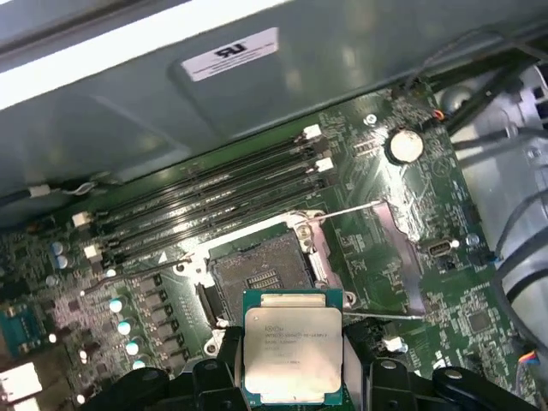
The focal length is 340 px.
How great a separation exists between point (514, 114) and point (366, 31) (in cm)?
16.9

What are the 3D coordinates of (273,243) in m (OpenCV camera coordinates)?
(0.001, 0.021, 0.214)

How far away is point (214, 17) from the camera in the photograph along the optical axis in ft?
0.222

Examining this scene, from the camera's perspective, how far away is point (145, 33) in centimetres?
6.7

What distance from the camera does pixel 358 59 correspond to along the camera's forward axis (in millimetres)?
152

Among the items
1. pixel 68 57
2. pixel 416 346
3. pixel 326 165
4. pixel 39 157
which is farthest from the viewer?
pixel 416 346

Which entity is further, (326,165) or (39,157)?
(326,165)

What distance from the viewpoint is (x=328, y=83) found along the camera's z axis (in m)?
0.172

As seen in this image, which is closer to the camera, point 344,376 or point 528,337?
point 344,376

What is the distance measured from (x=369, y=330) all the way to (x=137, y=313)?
0.487 ft

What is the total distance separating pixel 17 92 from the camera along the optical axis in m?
0.068

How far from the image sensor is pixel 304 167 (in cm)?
21.4

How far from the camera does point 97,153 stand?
15.0 cm

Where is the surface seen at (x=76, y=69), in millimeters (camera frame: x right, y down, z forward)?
(-40, -28, 68)

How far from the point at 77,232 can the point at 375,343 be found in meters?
0.202

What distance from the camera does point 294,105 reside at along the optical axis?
0.191 meters

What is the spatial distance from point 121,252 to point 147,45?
0.573 ft

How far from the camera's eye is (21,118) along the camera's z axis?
9.4 centimetres

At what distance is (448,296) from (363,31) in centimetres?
17.4

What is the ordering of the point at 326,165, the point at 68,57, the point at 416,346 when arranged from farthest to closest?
the point at 416,346 → the point at 326,165 → the point at 68,57

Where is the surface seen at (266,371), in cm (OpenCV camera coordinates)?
(-0.3, 7.0, 14.8)

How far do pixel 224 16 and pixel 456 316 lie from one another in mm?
225

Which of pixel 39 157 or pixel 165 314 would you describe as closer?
pixel 39 157
